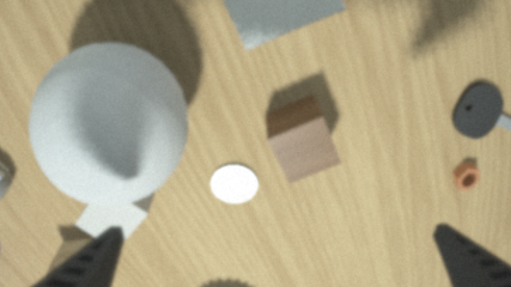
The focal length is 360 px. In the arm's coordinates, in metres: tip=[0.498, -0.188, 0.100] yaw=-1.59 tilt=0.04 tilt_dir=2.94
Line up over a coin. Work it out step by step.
Coin: pixel (234, 183)
Where the gripper would land: (275, 147)
Offset right in the picture ≈ -0.016 m
Offset up in the picture ≈ -0.031 m
Picture right, in the arm's axes = (cos(yaw), sin(yaw)) = (cos(-1.59), sin(-1.59)) = (-0.019, -1.000)
Picture up, in the arm's axes = (-sin(yaw), cos(yaw)) = (1.000, -0.019)
Move = offset right × picture right + offset up × picture up = -0.016 × (-0.019, -1.000) + (-0.031) × (1.000, -0.019) = (-0.031, 0.017) m
New position = tip + move = (0.498, -0.188) + (-0.031, 0.017) = (0.467, -0.171) m
Length of the move = √((-0.031)² + 0.017²) = 0.035 m
Already lined up (within 0.02 m)? 0.035 ≥ 0.02, so no
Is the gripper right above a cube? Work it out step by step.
Cube: pixel (300, 139)
Where the gripper would land: (275, 147)
Offset right in the picture ≈ 0.009 m
Offset up in the picture ≈ 0.003 m
Picture right, in the arm's axes = (cos(yaw), sin(yaw)) = (cos(-1.59), sin(-1.59)) = (-0.019, -1.000)
Picture up, in the arm's axes = (-sin(yaw), cos(yaw)) = (1.000, -0.019)
Move = offset right × picture right + offset up × picture up = 0.009 × (-0.019, -1.000) + 0.003 × (1.000, -0.019) = (0.003, -0.009) m
New position = tip + move = (0.498, -0.188) + (0.003, -0.009) = (0.501, -0.197) m
Length of the move = √(0.003² + (-0.009)²) = 0.009 m
Lined up (within 0.02 m)? 0.009 < 0.02, so yes
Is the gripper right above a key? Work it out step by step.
Key: pixel (483, 113)
Where the gripper would land: (275, 147)
Offset right in the picture ≈ 0.100 m
Offset up in the picture ≈ 0.008 m
Picture right, in the arm's axes = (cos(yaw), sin(yaw)) = (cos(-1.59), sin(-1.59)) = (-0.019, -1.000)
Picture up, in the arm's axes = (-sin(yaw), cos(yaw)) = (1.000, -0.019)
Move = offset right × picture right + offset up × picture up = 0.100 × (-0.019, -1.000) + 0.008 × (1.000, -0.019) = (0.006, -0.100) m
New position = tip + move = (0.498, -0.188) + (0.006, -0.100) = (0.504, -0.288) m
Length of the move = √(0.006² + (-0.100)²) = 0.100 m
Lined up (within 0.02 m)? 0.100 ≥ 0.02, so no
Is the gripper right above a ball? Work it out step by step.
Ball: pixel (109, 124)
Where the gripper would land: (275, 147)
Offset right in the picture ≈ -0.047 m
Offset up in the picture ≈ 0.023 m
Picture right, in the arm's axes = (cos(yaw), sin(yaw)) = (cos(-1.59), sin(-1.59)) = (-0.019, -1.000)
Picture up, in the arm's axes = (-sin(yaw), cos(yaw)) = (1.000, -0.019)
Move = offset right × picture right + offset up × picture up = -0.047 × (-0.019, -1.000) + 0.023 × (1.000, -0.019) = (0.024, 0.047) m
New position = tip + move = (0.498, -0.188) + (0.024, 0.047) = (0.522, -0.141) m
Length of the move = √(0.024² + 0.047²) = 0.053 m
Lined up (within 0.02 m)? 0.053 ≥ 0.02, so no
